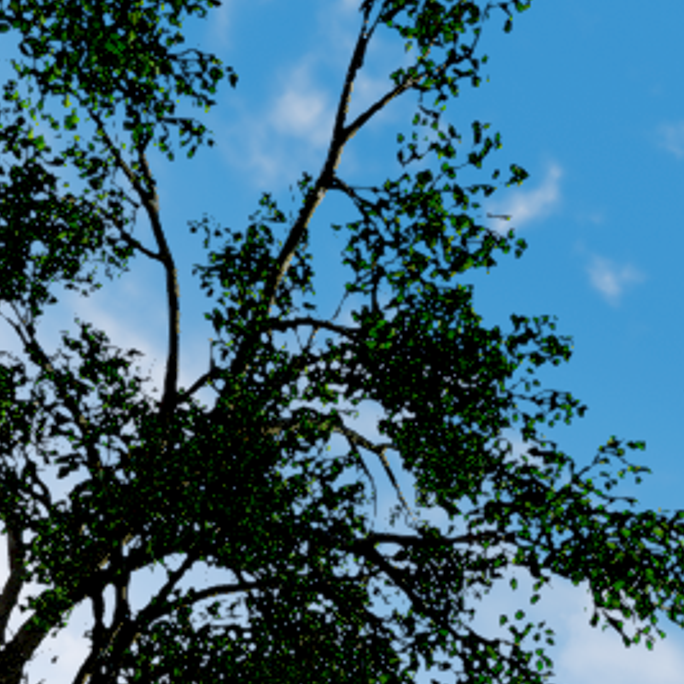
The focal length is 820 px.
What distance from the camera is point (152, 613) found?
1616 centimetres

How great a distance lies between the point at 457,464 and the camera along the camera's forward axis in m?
22.1

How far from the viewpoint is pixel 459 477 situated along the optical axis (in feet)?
72.9

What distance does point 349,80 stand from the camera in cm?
1817

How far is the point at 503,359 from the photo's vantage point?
20.6m

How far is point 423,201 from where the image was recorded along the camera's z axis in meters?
15.6

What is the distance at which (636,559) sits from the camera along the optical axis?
13.2m
